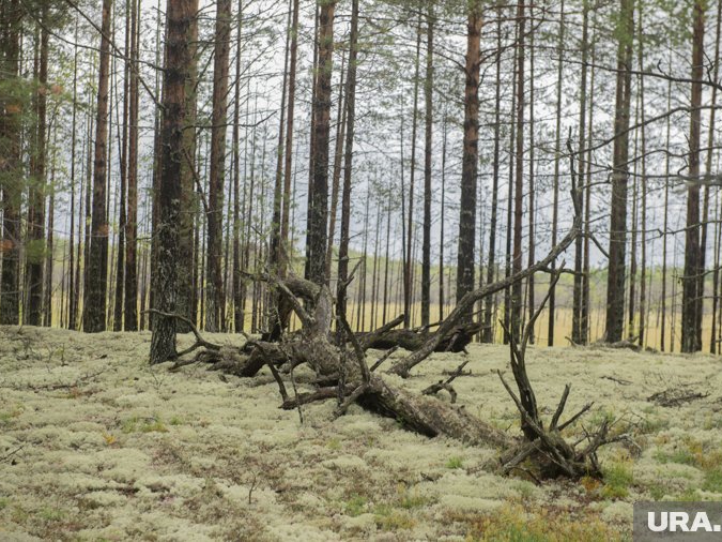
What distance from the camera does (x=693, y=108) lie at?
6.39 metres

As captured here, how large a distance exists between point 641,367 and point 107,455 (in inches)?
370

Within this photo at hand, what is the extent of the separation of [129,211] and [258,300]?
8256 millimetres

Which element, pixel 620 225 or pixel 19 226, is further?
pixel 620 225

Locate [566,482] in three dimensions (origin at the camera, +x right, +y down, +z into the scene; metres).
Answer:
(1.98, 2.03, 5.73)

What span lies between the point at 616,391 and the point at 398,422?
398cm

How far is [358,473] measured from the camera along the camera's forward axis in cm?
594

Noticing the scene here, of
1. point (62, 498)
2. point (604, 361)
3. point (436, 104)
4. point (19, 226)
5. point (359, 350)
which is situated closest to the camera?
point (62, 498)

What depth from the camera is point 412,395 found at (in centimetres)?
746

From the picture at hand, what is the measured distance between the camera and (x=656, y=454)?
6.44 metres

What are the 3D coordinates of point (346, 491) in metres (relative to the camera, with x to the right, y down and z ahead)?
(-0.14, 2.02, 5.50)

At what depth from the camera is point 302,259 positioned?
57.3ft

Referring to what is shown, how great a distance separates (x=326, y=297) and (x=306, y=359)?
41.5 inches

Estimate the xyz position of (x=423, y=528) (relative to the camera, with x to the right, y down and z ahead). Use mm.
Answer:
(492, 2037, 4738)

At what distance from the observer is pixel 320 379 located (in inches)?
338

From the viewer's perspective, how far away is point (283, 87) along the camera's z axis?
799 inches

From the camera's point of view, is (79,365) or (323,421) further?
(79,365)

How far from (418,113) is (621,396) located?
10680 mm

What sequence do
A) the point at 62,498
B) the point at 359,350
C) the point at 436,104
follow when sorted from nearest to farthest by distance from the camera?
the point at 62,498 → the point at 359,350 → the point at 436,104

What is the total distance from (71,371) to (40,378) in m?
0.64

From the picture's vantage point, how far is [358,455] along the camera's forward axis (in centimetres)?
645

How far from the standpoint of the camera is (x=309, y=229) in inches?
603
